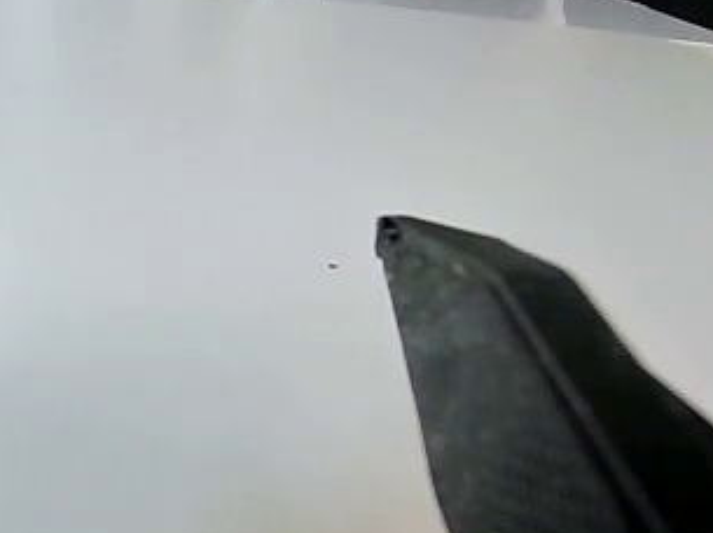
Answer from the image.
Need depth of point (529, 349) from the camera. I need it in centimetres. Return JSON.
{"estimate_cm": 7.0}

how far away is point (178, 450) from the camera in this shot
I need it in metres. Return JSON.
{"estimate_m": 0.129}

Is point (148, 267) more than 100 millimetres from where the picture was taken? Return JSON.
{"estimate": true}

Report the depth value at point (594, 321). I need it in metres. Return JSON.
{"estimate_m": 0.072}

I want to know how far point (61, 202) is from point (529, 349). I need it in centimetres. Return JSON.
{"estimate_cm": 16.3}

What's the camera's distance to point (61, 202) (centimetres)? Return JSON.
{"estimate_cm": 19.6}

